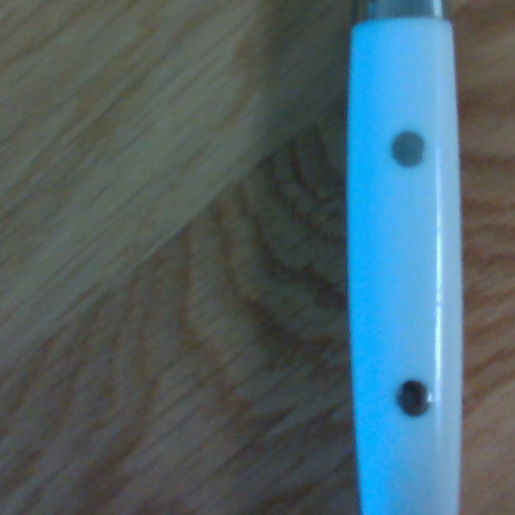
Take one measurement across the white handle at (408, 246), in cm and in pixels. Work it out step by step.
Physical size: about 1.5 cm
Edge pixels: (346, 248), (461, 245)
Size in pixels = sqrt((461 - 346)^2 + (248 - 245)^2) = 115 px
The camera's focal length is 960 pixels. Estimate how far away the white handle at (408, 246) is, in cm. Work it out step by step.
Depth = focal length * physical size / size in pixels = 960 * 1.5 / 115 = 12.5 cm
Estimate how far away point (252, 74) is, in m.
0.151
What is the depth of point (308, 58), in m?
0.151
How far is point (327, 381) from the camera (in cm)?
14.5
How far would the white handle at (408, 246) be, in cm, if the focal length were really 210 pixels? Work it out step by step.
Depth = focal length * physical size / size in pixels = 210 * 1.5 / 115 = 2.7 cm
